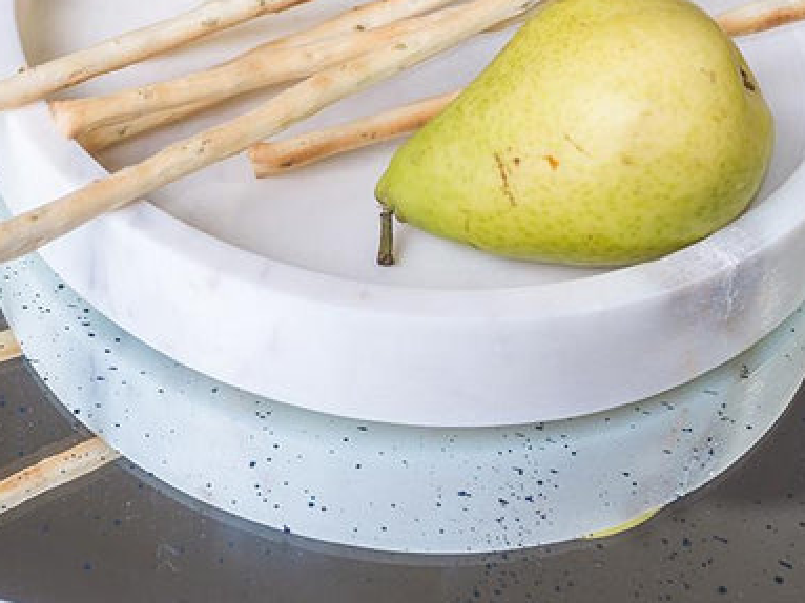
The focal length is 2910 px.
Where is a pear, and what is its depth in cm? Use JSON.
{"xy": [591, 135], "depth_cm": 68.5}
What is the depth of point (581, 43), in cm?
69.6
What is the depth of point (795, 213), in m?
0.698
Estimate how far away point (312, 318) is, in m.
0.674
